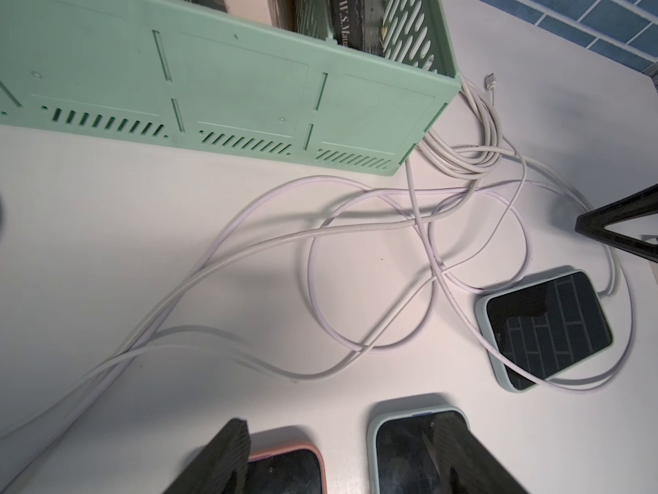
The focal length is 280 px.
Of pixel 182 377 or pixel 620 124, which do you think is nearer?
pixel 182 377

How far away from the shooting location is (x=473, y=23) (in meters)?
0.365

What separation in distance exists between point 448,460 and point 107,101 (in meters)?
0.224

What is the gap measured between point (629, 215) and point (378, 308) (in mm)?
212

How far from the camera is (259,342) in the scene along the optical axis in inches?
6.75

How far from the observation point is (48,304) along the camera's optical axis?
15.1cm

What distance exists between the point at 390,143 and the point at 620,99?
0.497 meters

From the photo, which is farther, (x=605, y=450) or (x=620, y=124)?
(x=620, y=124)

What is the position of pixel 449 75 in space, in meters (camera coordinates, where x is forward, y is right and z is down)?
(0.172, 0.075, -0.098)

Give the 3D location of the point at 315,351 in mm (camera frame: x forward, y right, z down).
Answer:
(179, -8, 65)

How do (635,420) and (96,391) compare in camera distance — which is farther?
(635,420)

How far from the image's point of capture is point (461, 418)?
182 mm

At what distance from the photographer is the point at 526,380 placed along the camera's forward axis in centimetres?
20.7

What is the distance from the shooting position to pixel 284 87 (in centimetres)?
16.2

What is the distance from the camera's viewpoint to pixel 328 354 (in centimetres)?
18.0

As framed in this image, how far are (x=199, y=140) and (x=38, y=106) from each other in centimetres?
7.9

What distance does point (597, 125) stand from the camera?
382 millimetres
